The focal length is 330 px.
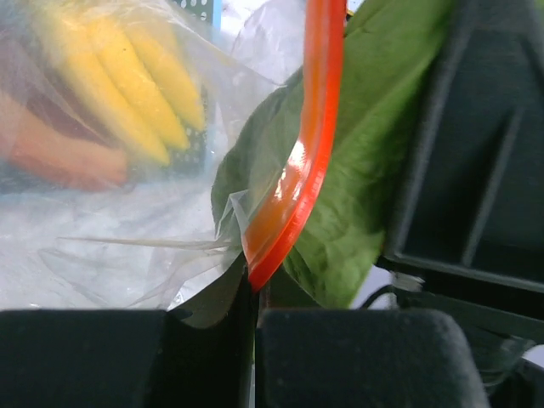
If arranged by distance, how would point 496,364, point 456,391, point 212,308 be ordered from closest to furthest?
1. point 456,391
2. point 212,308
3. point 496,364

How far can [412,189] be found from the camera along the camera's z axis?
100mm

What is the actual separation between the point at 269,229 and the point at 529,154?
0.078 metres

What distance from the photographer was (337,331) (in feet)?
0.105

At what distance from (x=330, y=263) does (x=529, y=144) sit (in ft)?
0.236

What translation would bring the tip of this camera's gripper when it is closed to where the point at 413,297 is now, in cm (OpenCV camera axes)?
(5.5, 1.2, -3.4)

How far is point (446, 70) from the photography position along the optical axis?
8.7 cm

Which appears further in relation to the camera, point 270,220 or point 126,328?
point 270,220

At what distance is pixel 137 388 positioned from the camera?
0.095ft

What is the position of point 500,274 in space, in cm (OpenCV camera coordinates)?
(6.8, 2.0, 9.9)

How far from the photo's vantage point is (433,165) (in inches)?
3.89

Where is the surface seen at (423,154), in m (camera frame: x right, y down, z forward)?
(0.043, -0.016, 0.097)

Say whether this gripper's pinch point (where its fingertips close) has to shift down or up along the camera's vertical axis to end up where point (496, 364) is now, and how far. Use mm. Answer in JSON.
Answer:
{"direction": "down", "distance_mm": 43}

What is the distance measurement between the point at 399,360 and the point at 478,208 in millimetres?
85

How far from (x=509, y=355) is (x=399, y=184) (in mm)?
84

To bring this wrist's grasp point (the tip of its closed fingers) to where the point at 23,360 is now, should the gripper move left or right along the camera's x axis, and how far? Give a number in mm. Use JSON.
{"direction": "left", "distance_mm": 16}

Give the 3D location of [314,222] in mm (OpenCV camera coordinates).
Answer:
(15, 5, 123)

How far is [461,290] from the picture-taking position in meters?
0.111

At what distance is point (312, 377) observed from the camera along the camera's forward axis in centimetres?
3.0

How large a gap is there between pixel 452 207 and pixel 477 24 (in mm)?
50

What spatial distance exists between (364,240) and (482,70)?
6.2 centimetres

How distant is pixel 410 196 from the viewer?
101 mm

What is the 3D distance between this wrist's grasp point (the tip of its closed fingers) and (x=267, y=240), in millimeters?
41

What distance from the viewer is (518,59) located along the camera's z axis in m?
0.081

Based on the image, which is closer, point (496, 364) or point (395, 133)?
point (395, 133)

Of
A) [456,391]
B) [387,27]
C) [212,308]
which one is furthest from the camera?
[387,27]

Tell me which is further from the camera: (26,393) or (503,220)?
(503,220)
